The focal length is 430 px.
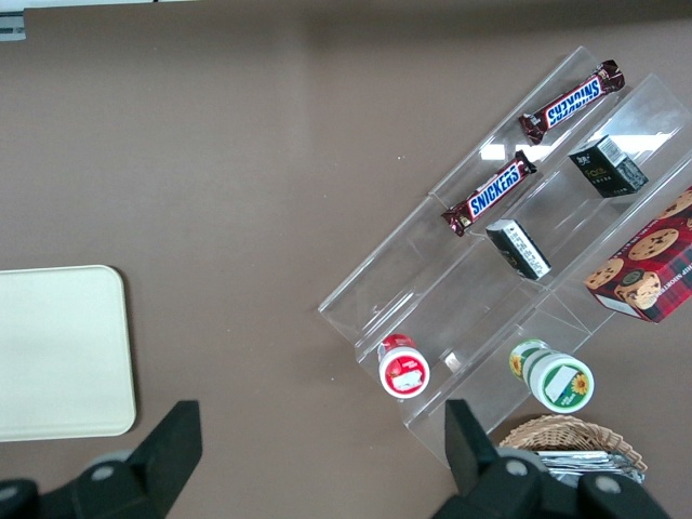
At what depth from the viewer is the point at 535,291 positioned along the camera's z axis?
0.551 meters

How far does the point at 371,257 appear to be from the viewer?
1.996ft

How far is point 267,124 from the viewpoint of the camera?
59.3cm

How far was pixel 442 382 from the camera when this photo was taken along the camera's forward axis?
55.8cm

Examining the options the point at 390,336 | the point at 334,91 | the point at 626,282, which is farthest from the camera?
the point at 334,91

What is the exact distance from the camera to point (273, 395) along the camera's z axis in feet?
2.038

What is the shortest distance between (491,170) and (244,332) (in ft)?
1.371

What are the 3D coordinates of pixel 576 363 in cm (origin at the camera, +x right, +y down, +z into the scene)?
(20.0, 9.6, 38.5)

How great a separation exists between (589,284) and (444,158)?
25.0 cm

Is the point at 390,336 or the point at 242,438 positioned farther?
the point at 242,438

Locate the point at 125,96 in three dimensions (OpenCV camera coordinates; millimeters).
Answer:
(-307, -217, 586)

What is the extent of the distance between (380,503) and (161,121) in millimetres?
630

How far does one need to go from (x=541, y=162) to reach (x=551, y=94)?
9.9 centimetres

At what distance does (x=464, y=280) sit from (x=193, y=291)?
0.385 m

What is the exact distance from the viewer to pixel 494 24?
591 millimetres

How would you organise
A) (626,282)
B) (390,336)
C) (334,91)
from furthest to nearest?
(334,91), (390,336), (626,282)

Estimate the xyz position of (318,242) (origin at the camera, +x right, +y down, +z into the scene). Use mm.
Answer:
(-48, -19, 607)

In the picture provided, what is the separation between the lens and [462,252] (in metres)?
0.608

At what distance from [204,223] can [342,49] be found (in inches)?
12.03

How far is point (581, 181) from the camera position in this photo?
0.593 m

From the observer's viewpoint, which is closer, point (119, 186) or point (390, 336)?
point (390, 336)

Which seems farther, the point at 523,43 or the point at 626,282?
the point at 523,43

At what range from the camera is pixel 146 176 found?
59.5 cm
